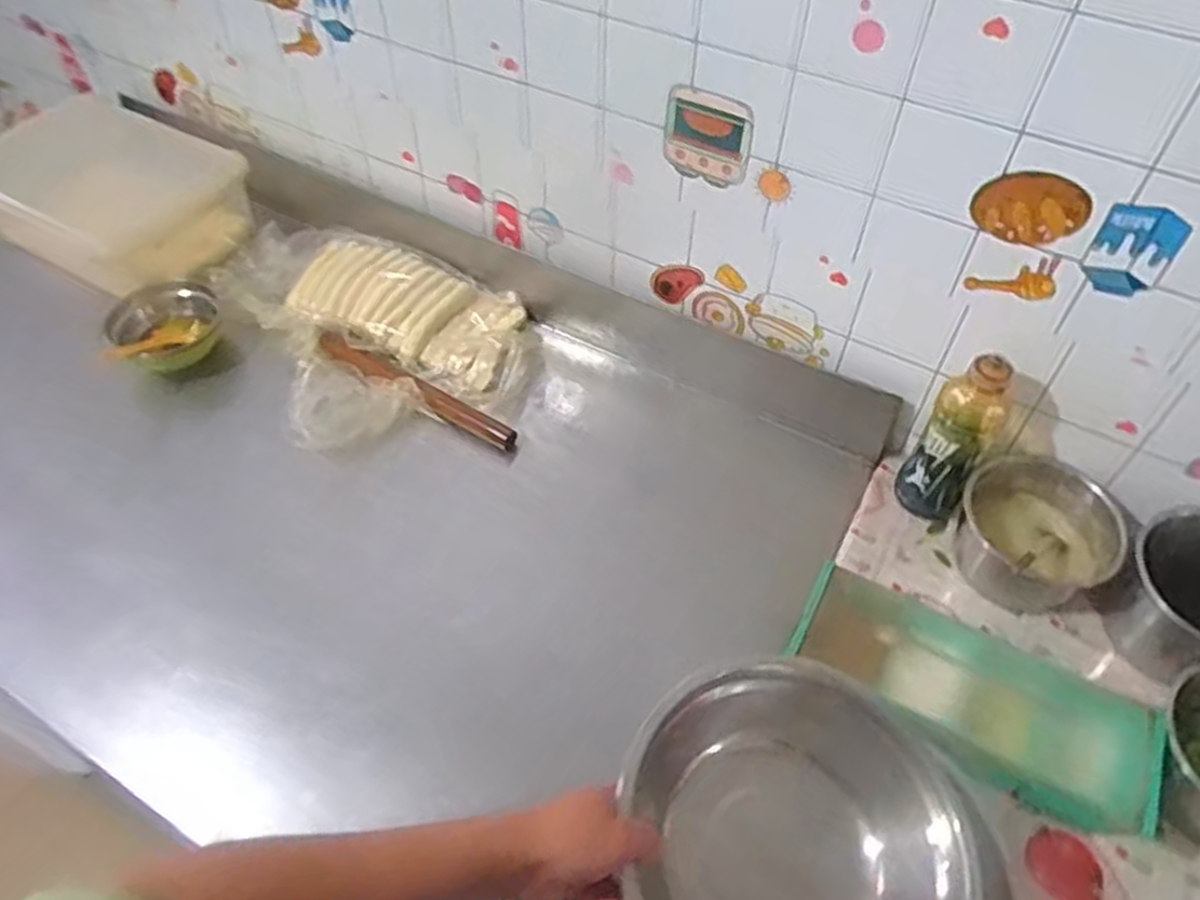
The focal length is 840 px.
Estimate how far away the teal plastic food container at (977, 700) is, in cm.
76.5
